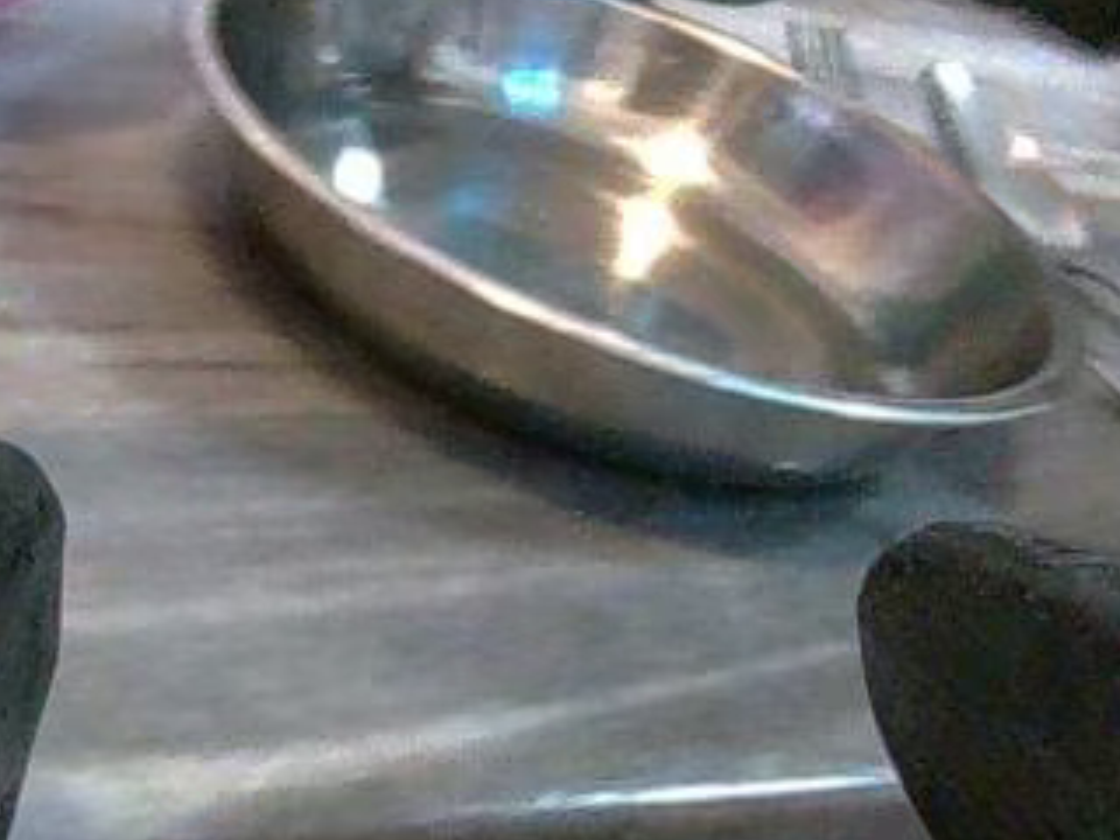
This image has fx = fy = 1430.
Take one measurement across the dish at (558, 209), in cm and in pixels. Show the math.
True size ≈ 13.7 cm
Opposite edges: (209, 93), (1056, 375)
Size in the image = √((1056 − 209)² + (375 − 93)²) = 893 px
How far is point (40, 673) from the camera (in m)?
0.10
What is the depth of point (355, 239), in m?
0.20
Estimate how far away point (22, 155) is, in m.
0.22
